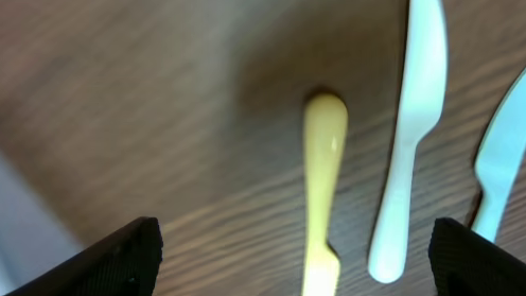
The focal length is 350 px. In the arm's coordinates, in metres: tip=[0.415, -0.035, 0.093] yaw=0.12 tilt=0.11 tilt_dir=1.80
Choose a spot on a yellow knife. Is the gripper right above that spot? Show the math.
Yellow knife: at (327, 110)
Going straight down, the gripper lands at: (292, 120)
Error right in the picture ≈ 0.018 m
Error up in the picture ≈ 0.007 m
Picture right, in the arm's axes = (cos(yaw), sin(yaw)) = (cos(0.12), sin(0.12)) = (0.993, 0.120)
Picture up, in the arm's axes = (-sin(yaw), cos(yaw)) = (-0.120, 0.993)
Move = error right × picture right + error up × picture up = 0.018 × (0.993, 0.120) + 0.007 × (-0.120, 0.993) = (0.017, 0.009) m
Goal = tip + move = (0.415, -0.035) + (0.017, 0.009) = (0.432, -0.026) m
Distance to move = √(0.017² + 0.009²) = 0.019 m
Lined up (within 0.02 m)? 0.019 < 0.02, so yes
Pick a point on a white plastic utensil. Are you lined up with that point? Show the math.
White plastic utensil: at (423, 86)
Going straight down, the gripper lands at: (292, 120)
Error right in the picture ≈ 0.067 m
Error up in the picture ≈ 0.020 m
Picture right, in the arm's axes = (cos(yaw), sin(yaw)) = (cos(0.12), sin(0.12)) = (0.993, 0.120)
Picture up, in the arm's axes = (-sin(yaw), cos(yaw)) = (-0.120, 0.993)
Move = error right × picture right + error up × picture up = 0.067 × (0.993, 0.120) + 0.020 × (-0.120, 0.993) = (0.064, 0.028) m
Goal = tip + move = (0.415, -0.035) + (0.064, 0.028) = (0.479, -0.007) m
Distance to move = √(0.064² + 0.028²) = 0.070 m
Lined up (within 0.02 m)? 0.070 ≥ 0.02, so no
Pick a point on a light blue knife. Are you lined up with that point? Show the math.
Light blue knife: at (503, 148)
Going straight down, the gripper lands at: (292, 120)
Error right in the picture ≈ 0.114 m
Error up in the picture ≈ -0.014 m
Picture right, in the arm's axes = (cos(yaw), sin(yaw)) = (cos(0.12), sin(0.12)) = (0.993, 0.120)
Picture up, in the arm's axes = (-sin(yaw), cos(yaw)) = (-0.120, 0.993)
Move = error right × picture right + error up × picture up = 0.114 × (0.993, 0.120) + (-0.014) × (-0.120, 0.993) = (0.115, 0.000) m
Goal = tip + move = (0.415, -0.035) + (0.115, 0.000) = (0.530, -0.035) m
Distance to move = √(0.115² + 0.000²) = 0.115 m
Lined up (within 0.02 m)? 0.115 ≥ 0.02, so no
